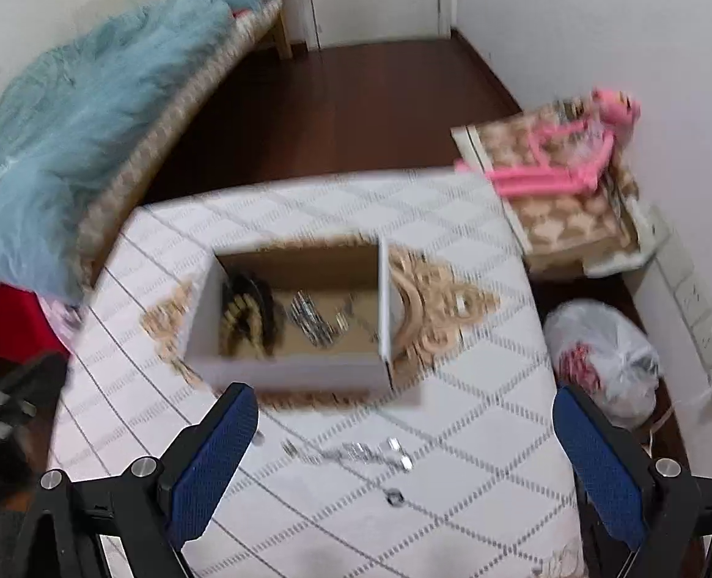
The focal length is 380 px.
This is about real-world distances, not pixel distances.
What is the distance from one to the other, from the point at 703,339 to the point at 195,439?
76.2 centimetres

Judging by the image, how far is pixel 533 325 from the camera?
13.44 inches

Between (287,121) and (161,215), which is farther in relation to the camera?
(287,121)

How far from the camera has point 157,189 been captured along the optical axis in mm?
1388

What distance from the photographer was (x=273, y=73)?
76.46 inches

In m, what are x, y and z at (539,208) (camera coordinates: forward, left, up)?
(0.733, -0.395, 0.175)

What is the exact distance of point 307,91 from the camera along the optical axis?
5.605ft

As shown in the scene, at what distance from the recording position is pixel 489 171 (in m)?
0.79

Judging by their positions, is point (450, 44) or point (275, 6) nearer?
point (275, 6)

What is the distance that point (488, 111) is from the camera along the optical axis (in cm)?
141.5

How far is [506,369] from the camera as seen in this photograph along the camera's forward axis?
0.32 metres

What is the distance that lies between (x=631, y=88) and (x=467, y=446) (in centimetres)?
80.4

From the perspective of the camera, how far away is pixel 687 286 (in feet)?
1.64

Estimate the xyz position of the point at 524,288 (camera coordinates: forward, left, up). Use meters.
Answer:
(0.367, -0.176, 0.000)

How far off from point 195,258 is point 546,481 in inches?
18.39

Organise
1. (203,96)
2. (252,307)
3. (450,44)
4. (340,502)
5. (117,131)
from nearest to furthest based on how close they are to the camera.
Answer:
(340,502) → (252,307) → (117,131) → (203,96) → (450,44)

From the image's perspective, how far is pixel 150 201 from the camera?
1344 millimetres

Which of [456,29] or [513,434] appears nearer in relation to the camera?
[513,434]

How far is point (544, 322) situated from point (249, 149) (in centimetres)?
127.6

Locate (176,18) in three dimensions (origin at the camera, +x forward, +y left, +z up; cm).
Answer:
(107.8, 75.4, 104.7)

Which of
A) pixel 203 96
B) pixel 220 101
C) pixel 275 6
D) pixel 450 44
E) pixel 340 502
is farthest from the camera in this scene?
pixel 450 44

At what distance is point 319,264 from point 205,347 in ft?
0.45

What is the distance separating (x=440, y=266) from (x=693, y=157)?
0.54 metres
